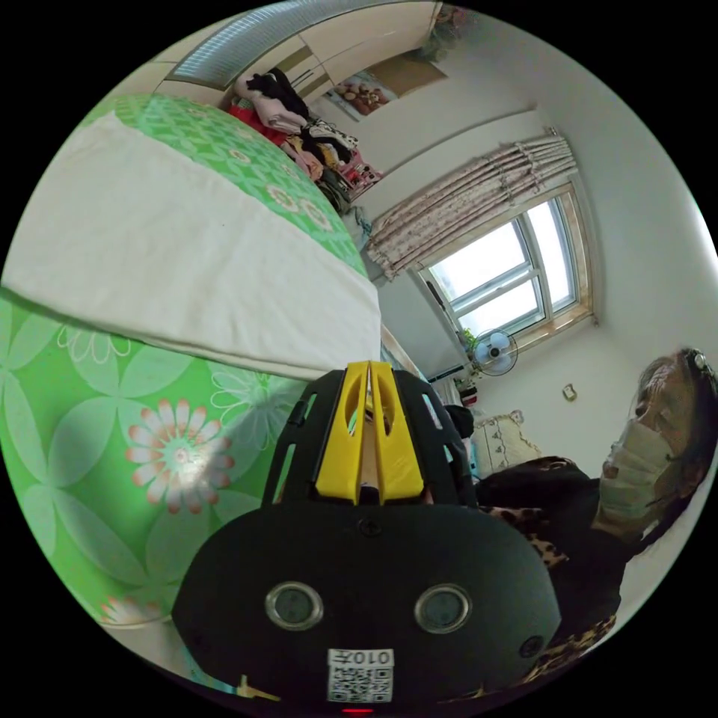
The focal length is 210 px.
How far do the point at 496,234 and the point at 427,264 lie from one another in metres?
1.139

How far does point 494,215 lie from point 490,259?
33.29 inches

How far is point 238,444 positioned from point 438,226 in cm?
220.9

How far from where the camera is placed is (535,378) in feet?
8.525

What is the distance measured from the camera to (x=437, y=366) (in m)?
3.010

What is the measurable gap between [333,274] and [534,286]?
3.433 meters

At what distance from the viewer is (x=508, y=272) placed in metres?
2.323

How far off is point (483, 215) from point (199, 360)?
94.24 inches

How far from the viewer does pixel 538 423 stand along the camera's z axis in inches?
88.72

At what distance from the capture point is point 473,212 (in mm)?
1493

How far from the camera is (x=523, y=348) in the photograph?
2.732 meters

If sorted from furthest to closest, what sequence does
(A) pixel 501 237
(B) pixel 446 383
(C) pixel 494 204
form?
(B) pixel 446 383 → (A) pixel 501 237 → (C) pixel 494 204

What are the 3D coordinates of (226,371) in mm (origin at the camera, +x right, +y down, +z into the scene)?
(-114, 4, 157)

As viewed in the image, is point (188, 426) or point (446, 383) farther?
point (446, 383)

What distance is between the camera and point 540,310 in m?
2.565

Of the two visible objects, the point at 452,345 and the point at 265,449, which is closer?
the point at 265,449

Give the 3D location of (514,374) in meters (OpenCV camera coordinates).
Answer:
(2.454, 0.132, 2.853)

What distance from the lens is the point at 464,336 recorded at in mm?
2732

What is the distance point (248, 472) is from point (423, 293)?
250.5cm

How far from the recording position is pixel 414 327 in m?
2.616

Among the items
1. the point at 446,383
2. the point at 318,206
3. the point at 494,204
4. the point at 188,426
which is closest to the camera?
the point at 188,426

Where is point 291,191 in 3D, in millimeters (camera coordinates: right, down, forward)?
(-176, -436, 400)

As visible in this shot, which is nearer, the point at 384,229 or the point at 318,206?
the point at 318,206
